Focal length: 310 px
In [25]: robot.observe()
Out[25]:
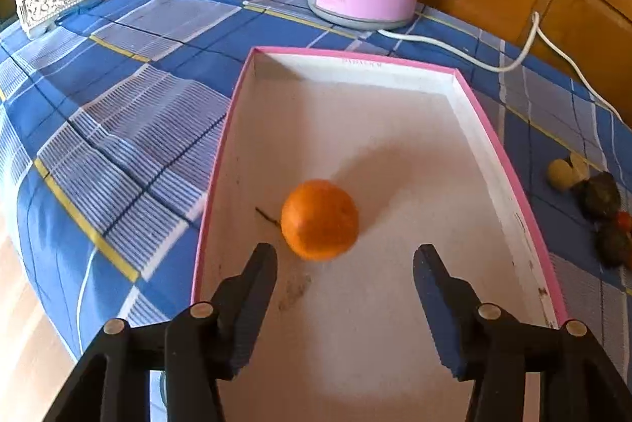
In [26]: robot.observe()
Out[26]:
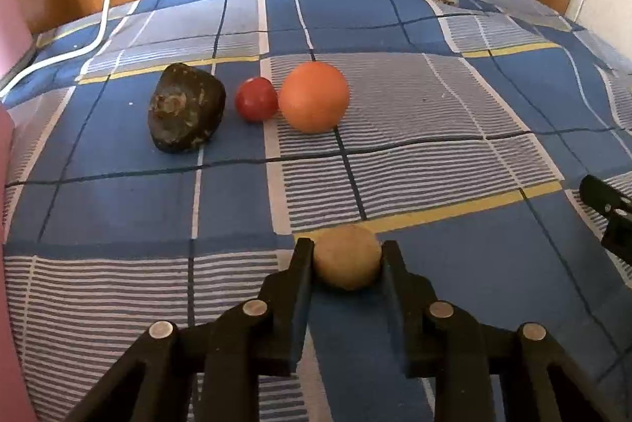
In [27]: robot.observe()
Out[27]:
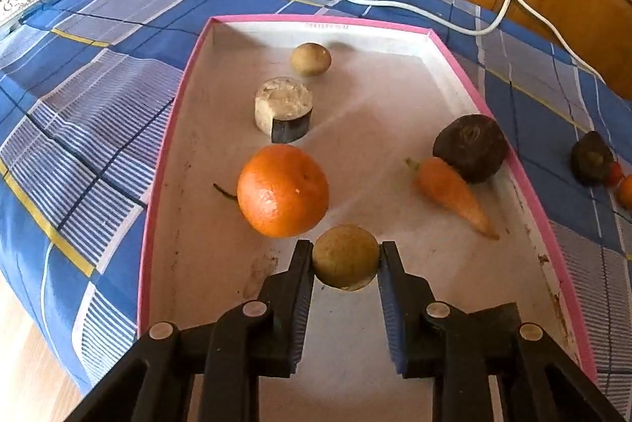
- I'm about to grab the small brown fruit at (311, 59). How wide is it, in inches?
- 1.1in
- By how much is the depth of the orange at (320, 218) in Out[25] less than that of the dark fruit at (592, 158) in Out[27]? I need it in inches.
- 2.9in
